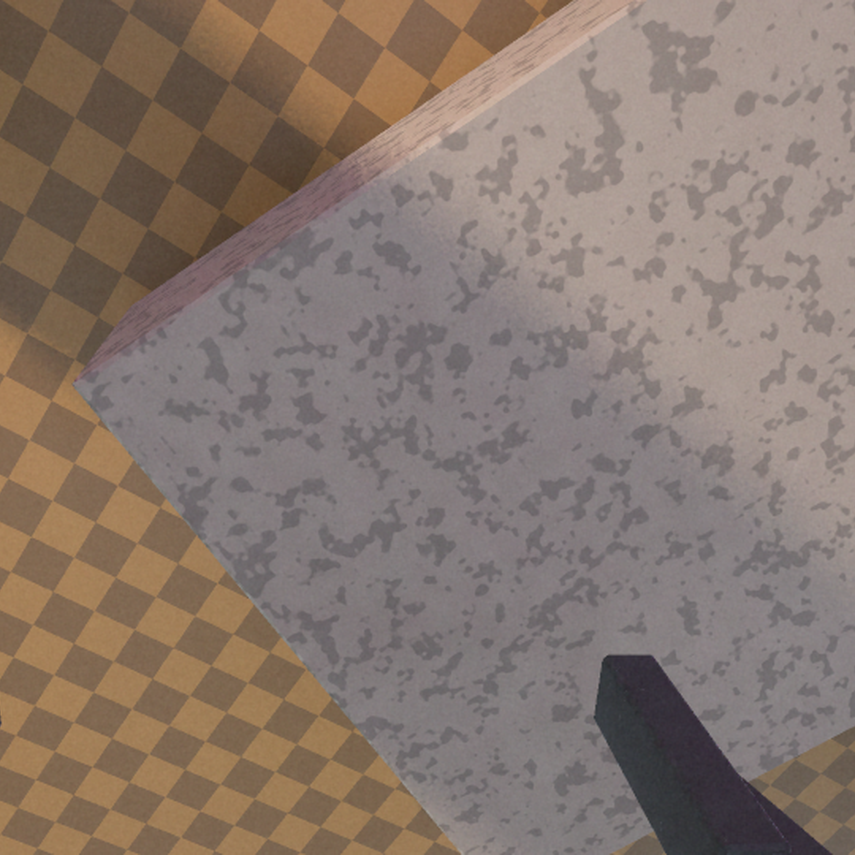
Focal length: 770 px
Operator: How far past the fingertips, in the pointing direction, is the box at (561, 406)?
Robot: 13mm
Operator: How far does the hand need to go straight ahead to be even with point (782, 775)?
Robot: 81mm
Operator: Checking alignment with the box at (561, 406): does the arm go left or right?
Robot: Right
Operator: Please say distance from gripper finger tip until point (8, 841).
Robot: 149mm
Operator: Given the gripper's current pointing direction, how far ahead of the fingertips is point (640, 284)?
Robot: 13mm
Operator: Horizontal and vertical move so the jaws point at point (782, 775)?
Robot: Right 143mm, down 95mm
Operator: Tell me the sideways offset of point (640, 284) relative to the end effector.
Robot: Right 50mm
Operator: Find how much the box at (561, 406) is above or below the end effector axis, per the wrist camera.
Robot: Up 41mm
